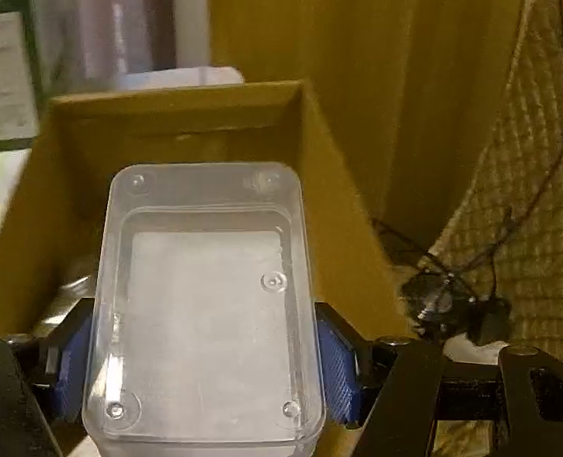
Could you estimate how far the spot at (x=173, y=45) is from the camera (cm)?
roughly 154.6 cm
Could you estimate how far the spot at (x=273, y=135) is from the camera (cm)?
roughly 48.9 cm
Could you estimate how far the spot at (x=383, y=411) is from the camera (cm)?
roughly 7.7 cm
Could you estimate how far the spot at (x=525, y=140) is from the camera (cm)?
roughly 77.5 cm
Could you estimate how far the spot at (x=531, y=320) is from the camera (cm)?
roughly 76.5 cm
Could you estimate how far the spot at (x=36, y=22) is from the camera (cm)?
roughly 52.7 cm
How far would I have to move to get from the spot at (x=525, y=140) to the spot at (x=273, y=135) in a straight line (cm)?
roughly 45.9 cm
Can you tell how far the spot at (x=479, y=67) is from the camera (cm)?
roughly 89.1 cm
